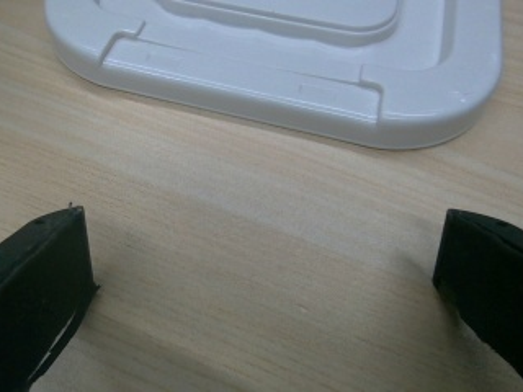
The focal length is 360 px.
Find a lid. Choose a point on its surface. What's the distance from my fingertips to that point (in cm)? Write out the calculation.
Where the fingertips would meet: pixel (258, 216), depth: about 11.2 cm
Lid: pixel (277, 49), depth: about 13.0 cm
Forward = object depth - fingertip depth = 13.0 - 11.2 = 1.8 cm
Right of the fingertips: about 0.8 cm
Down from the fingertips: about -6.0 cm
Distance = sqrt(forward^2 + right^2 + down^2) = sqrt(1.8^2 + 0.8^2 + (-6.0)^2) = 6.3 cm
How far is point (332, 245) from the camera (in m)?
0.10
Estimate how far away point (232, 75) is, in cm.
11.8
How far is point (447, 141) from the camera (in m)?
0.12
